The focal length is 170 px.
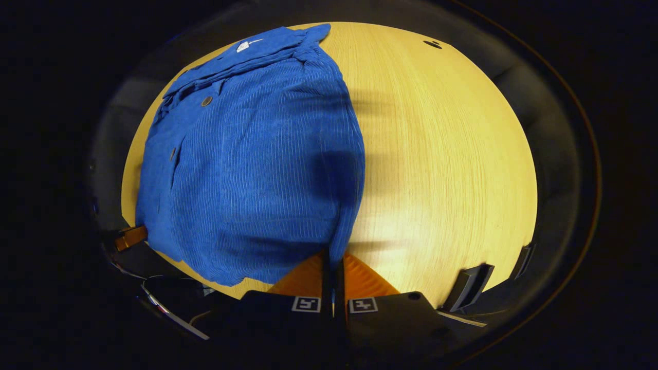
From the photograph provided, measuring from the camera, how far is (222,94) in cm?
15.7

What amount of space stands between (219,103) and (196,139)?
0.200ft

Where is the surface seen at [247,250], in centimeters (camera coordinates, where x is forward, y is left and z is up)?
(14.0, 8.2, -7.0)

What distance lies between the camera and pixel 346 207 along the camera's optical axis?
13.9 centimetres

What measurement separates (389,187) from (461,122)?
0.503ft

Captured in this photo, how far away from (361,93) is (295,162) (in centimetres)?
12.4

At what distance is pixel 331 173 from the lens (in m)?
0.144

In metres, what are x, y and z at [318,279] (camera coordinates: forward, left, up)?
(0.092, 0.007, -0.067)

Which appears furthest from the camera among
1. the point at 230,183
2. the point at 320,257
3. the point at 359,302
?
the point at 230,183

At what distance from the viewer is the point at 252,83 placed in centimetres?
15.7

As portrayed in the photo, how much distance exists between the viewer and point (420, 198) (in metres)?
0.142

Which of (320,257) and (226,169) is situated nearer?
(320,257)

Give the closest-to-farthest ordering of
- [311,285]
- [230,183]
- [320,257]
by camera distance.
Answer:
[311,285] → [320,257] → [230,183]

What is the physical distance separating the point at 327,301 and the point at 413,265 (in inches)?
4.30

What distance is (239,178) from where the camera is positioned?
148mm

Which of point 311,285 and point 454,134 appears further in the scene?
point 454,134

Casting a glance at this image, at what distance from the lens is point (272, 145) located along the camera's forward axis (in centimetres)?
14.8

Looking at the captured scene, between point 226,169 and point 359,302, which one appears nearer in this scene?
point 359,302

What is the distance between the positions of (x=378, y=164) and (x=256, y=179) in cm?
11.7

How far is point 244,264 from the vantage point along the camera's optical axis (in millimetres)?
136

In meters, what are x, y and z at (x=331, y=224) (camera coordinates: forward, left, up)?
(0.139, -0.001, -0.035)

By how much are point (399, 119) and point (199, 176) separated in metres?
0.241

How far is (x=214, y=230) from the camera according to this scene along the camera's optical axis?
147mm
